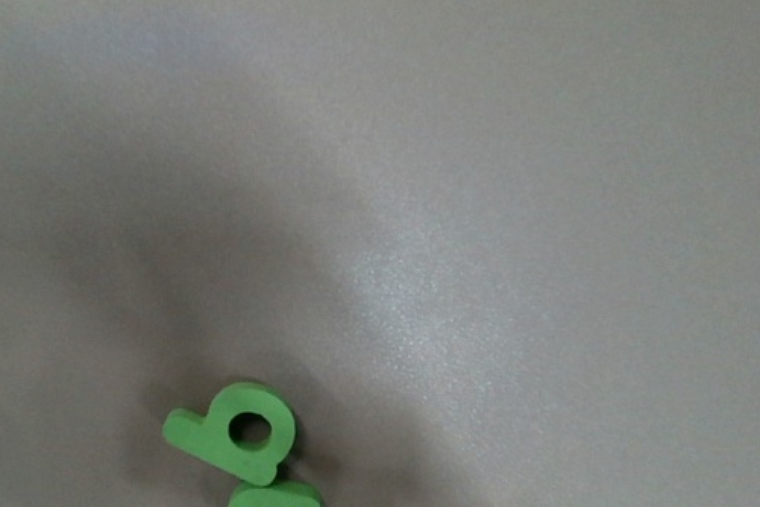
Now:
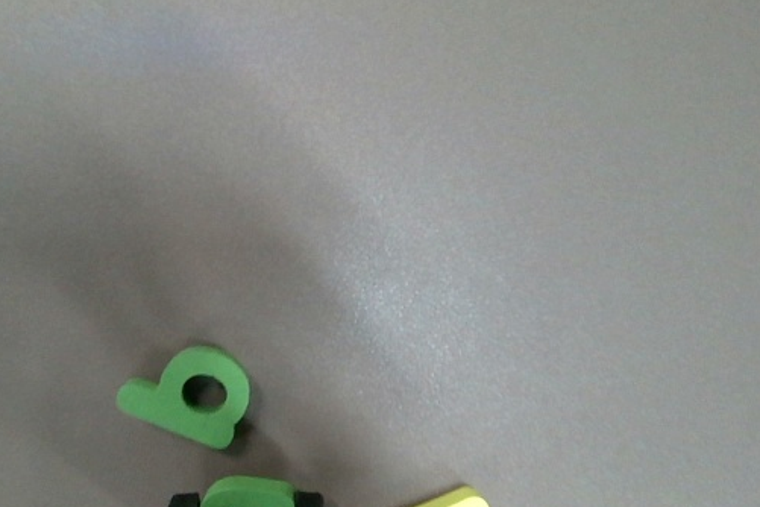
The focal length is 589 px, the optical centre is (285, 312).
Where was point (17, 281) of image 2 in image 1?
[64, 312]
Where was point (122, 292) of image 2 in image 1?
[168, 324]
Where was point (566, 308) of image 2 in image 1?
[609, 348]
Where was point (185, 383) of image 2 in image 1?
[232, 420]
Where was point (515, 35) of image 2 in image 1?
[566, 76]
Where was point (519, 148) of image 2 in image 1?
[567, 188]
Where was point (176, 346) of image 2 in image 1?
[221, 379]
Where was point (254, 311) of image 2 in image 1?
[299, 346]
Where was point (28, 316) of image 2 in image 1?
[74, 347]
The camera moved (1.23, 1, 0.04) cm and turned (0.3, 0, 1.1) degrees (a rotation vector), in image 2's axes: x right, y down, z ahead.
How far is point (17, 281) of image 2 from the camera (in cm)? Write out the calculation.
Match in image 1: (64, 312)
Lens distortion: small
With the camera's turn undone = (64, 312) rotated by (-0.3, 0, -1.1) degrees = (64, 319)
Parallax in x = 64 - 17 = 47 px
Pixels from centre = 64 - 285 = -221 px
Depth = (focal length * move right - pixels from centre * move ahead) / parallax = (589 * 1.23 - (-221) * 0.04) / 47 = (724.47 - (-8.84)) / 47 = 733.31 / 47 = 15.6 cm
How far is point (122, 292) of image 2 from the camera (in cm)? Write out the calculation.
Match in image 1: (168, 324)
Lens distortion: small
With the camera's turn undone = (168, 324) rotated by (-0.3, 0, -1.1) degrees = (168, 329)
Parallax in x = 168 - 122 = 46 px
Pixels from centre = 168 - 285 = -117 px
Depth = (focal length * move right - pixels from centre * move ahead) / parallax = (589 * 1.23 - (-117) * 0.04) / 46 = (724.47 - (-4.68)) / 46 = 729.15 / 46 = 15.9 cm
